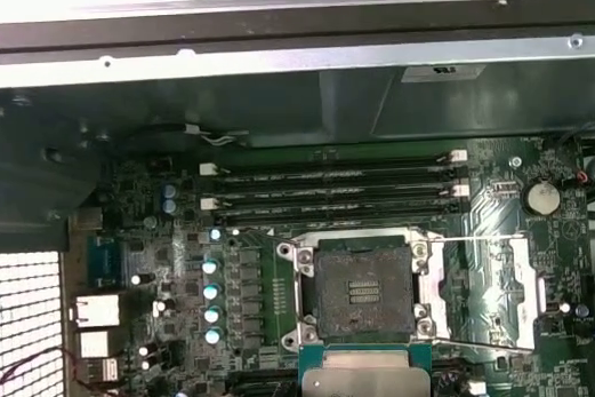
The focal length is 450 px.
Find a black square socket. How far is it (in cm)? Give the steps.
Pixel: (363, 292)
Edges: (318, 293), (413, 289)
Apparent size = √((413 − 318)² + (293 − 289)²) = 95 px
Physical size ≈ 5.7 cm
Depth = focal length × physical size ÷ apparent size = 450 × 5.7 ÷ 95 = 27.0 cm
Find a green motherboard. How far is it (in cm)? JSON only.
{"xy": [204, 285], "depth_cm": 27.5}
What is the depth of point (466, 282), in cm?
27.9
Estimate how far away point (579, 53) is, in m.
0.13
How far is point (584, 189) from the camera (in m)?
0.28
